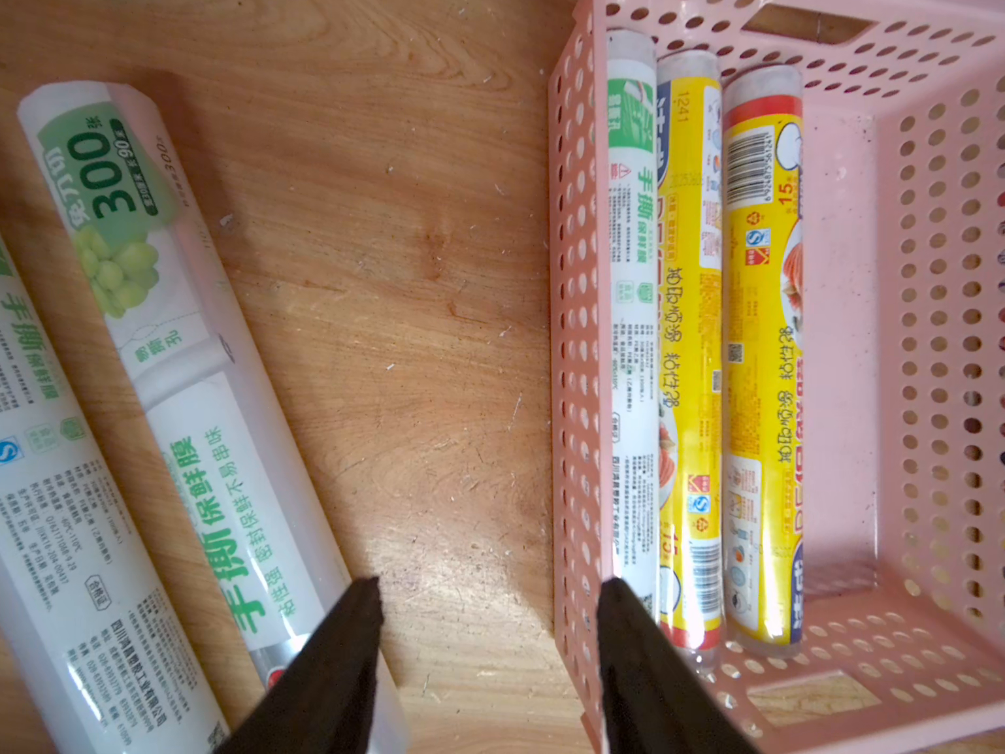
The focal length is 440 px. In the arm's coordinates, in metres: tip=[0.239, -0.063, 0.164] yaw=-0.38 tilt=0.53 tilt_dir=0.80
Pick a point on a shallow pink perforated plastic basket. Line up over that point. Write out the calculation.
Shallow pink perforated plastic basket: at (926, 98)
Where the gripper would land: (420, 454)
Offset right in the picture ≈ 0.305 m
Offset up in the picture ≈ 0.198 m
Picture right, in the arm's axes = (cos(yaw), sin(yaw)) = (cos(-0.38), sin(-0.38)) = (0.929, -0.371)
Picture up, in the arm's axes = (-sin(yaw), cos(yaw)) = (0.371, 0.929)
Move = offset right × picture right + offset up × picture up = 0.305 × (0.929, -0.371) + 0.198 × (0.371, 0.929) = (0.357, 0.071) m
Goal = tip + move = (0.239, -0.063) + (0.357, 0.071) = (0.596, 0.008) m
Length of the move = √(0.357² + 0.071²) = 0.364 m
Lined up already (within 0.02 m)? 0.364 ≥ 0.02, so no
